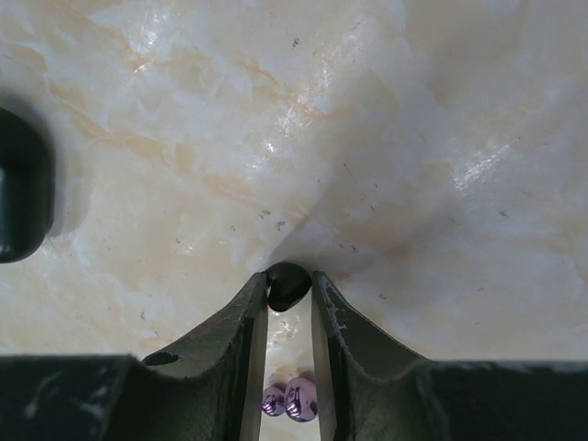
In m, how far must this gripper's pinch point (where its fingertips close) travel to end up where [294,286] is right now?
0.004

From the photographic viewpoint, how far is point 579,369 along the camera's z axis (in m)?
0.03

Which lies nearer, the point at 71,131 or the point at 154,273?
the point at 71,131

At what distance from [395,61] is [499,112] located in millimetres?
33

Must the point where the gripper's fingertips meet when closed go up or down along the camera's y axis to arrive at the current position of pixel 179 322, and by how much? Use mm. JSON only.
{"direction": "down", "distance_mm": 25}

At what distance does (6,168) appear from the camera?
0.14 metres

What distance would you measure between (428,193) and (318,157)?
0.122 feet

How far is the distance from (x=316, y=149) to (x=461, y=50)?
5.0 centimetres

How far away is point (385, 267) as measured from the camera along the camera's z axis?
0.14 meters

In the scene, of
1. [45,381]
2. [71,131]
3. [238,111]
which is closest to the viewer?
[45,381]

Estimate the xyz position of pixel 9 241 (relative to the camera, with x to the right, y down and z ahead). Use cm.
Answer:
(-11.2, 0.8, 15.7)

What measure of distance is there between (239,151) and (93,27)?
2.44 inches

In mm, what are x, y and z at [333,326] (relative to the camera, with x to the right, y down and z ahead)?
(9, 24, 90)

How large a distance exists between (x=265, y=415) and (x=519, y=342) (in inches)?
4.81

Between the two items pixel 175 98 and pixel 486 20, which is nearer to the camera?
pixel 486 20

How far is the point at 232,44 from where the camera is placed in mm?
121

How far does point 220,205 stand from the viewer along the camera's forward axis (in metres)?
0.15

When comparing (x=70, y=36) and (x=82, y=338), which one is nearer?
(x=70, y=36)

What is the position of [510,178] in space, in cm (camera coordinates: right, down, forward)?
(6.5, -1.3, 11.8)

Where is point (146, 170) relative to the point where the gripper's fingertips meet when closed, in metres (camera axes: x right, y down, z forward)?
(-0.054, -0.040, 0.001)

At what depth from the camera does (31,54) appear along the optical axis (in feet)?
0.46

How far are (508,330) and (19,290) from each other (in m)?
0.23

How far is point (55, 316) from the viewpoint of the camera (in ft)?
0.67

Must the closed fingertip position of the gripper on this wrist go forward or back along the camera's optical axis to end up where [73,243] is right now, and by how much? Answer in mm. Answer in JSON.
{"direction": "forward", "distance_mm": 28}

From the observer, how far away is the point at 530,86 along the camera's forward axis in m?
0.11

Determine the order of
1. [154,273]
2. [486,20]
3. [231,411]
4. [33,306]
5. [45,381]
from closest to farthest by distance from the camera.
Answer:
[45,381] → [231,411] → [486,20] → [154,273] → [33,306]

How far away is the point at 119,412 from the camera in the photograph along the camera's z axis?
33 mm
